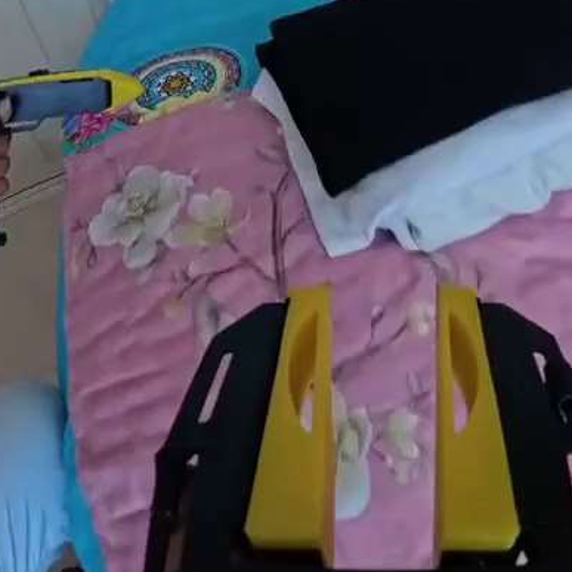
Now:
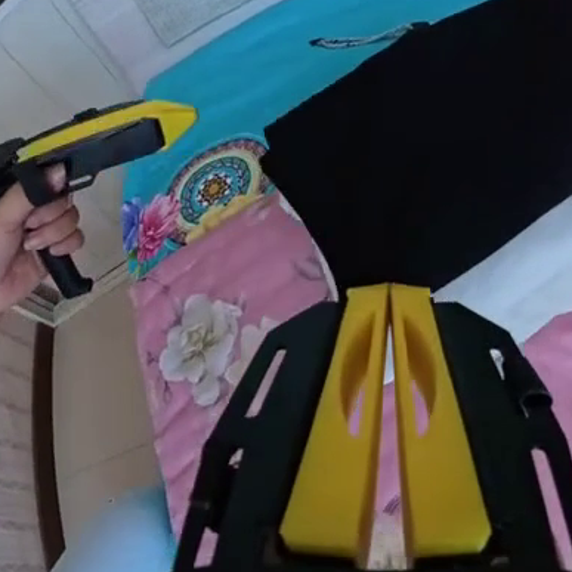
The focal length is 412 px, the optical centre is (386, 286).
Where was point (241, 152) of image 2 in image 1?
[209, 58]
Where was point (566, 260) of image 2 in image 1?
[520, 157]
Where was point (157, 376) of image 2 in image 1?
[83, 242]
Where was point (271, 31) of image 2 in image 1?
out of view
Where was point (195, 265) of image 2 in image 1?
[146, 142]
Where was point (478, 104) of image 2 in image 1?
[466, 23]
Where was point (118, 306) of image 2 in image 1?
[20, 230]
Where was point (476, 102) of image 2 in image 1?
[465, 21]
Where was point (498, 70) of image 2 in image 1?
[486, 5]
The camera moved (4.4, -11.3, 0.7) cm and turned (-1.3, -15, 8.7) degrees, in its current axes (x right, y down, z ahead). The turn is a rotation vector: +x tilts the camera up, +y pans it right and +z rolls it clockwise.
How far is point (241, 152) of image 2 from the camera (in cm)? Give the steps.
Same point in image 1: (209, 58)
Lens distortion: too large to triangulate
Estimated depth ≈ 53.1 cm
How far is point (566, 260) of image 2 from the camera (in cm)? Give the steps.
Same point in image 1: (520, 157)
Lens distortion: too large to triangulate
Estimated depth ≈ 26.6 cm
